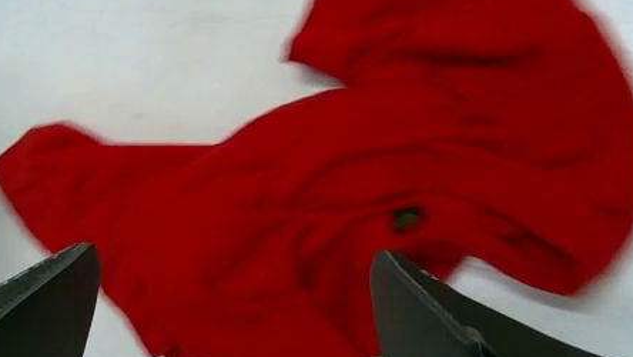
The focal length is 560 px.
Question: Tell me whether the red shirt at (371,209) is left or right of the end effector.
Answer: right

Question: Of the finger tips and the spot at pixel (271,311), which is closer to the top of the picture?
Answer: the finger tips

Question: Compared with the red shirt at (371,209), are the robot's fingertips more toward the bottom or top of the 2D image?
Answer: bottom

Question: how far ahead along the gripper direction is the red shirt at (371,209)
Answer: about 11.2 cm

